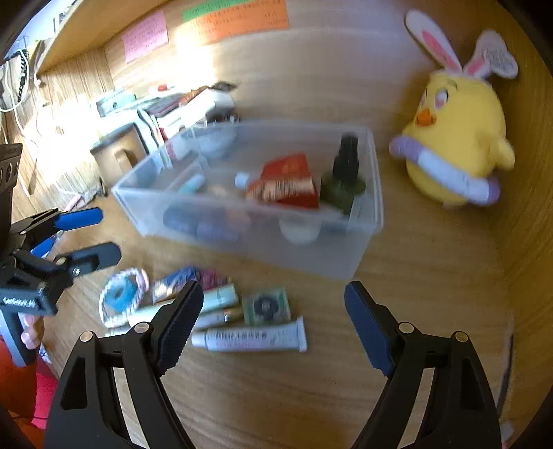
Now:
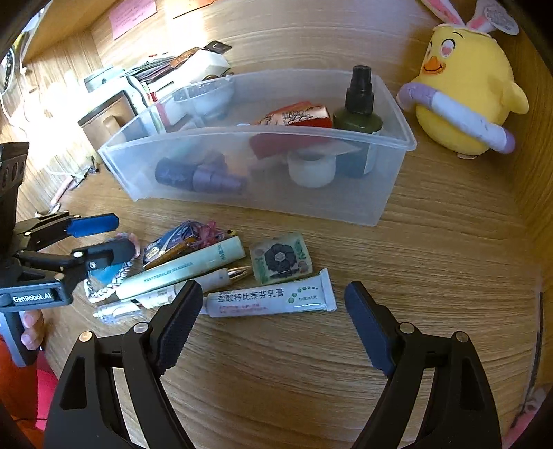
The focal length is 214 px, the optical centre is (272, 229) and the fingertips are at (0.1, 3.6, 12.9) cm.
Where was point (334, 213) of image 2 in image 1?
[316, 268]
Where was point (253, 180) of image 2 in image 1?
[249, 234]
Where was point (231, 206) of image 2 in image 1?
[228, 254]
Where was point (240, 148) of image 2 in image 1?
[238, 207]
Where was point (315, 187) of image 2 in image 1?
[301, 244]
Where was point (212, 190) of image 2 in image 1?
[213, 240]
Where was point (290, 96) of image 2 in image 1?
[287, 143]
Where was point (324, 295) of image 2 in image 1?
[298, 338]
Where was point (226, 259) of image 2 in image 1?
[223, 302]
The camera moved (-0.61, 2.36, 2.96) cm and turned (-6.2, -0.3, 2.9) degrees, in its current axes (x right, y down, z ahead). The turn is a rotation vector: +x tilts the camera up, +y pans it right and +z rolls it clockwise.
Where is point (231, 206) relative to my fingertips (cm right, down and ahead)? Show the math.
In image 1: (228, 254)
Lens distortion: small
With the camera's turn undone = (228, 254) rotated by (6.2, 0.3, -2.9) degrees = (230, 233)
Parallax in y = 233 - 206 = 27 px
Pixels from centre = 233 - 229 = 4 px
Depth = (focal length * move down - pixels from centre * move ahead) / parallax = (214 * 2.36 - 4 * 2.96) / 27 = (505.04 - 11.84) / 27 = 493.2 / 27 = 18.3 cm
Right of the camera: about -3.6 cm
Down from the camera: about -2.1 cm
Offset = (right, down, depth) - fingertips = (-3.6, -2.1, 18.3) - (0.1, 3.6, 12.9) = (-3.7, -5.7, 5.4) cm
Is that point where the fingertips would close? no
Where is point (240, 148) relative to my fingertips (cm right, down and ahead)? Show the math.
In image 1: (238, 207)
Lens distortion: too large to triangulate
Depth by eye: about 11.9 cm
Right of the camera: about -1.9 cm
Down from the camera: about -4.8 cm
Offset = (right, down, depth) - fingertips = (-1.9, -4.8, 11.9) - (0.1, 3.6, 12.9) = (-2.0, -8.4, -1.0) cm
Is that point where the fingertips would close? no
